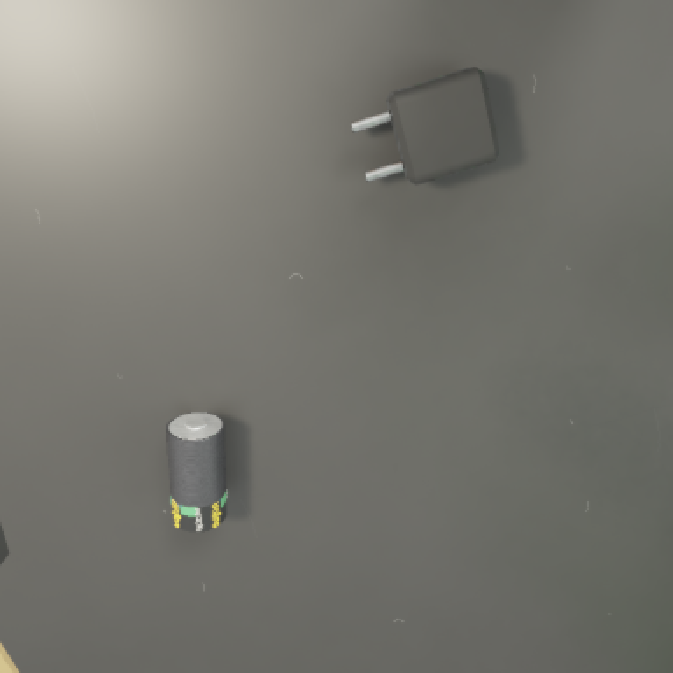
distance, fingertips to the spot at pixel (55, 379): 0.23 m.
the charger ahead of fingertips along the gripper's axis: 0.16 m.
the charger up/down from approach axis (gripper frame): Up: 0.05 m.
